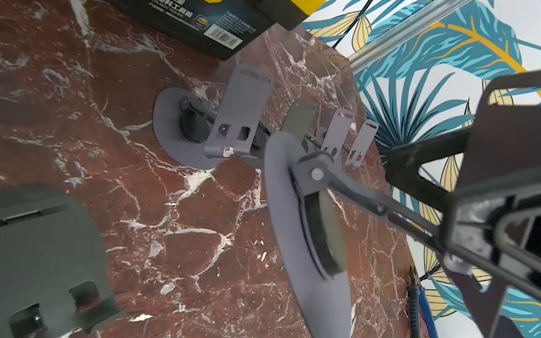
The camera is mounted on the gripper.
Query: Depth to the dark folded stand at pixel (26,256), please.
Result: Roughly 19.7 centimetres
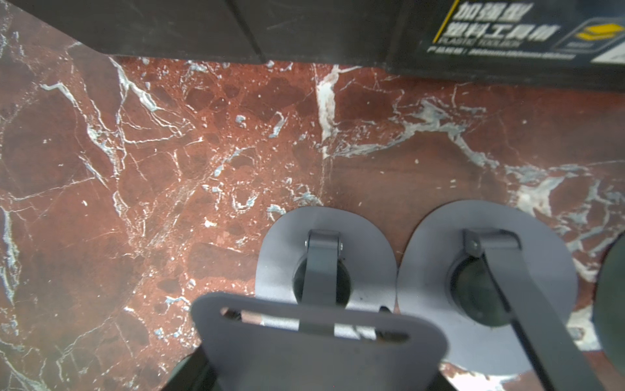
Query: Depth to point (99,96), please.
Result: Roughly 16.3 centimetres
